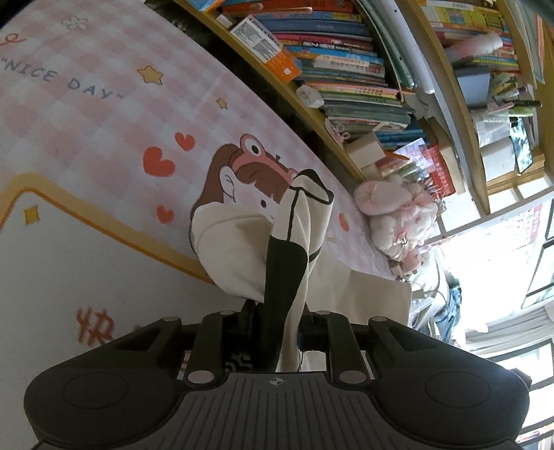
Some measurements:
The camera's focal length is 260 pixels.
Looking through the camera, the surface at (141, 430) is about 0.037 m away.
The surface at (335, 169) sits 0.557 m from the camera.
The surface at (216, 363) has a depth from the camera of 0.065 m.
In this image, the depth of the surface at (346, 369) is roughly 0.062 m.
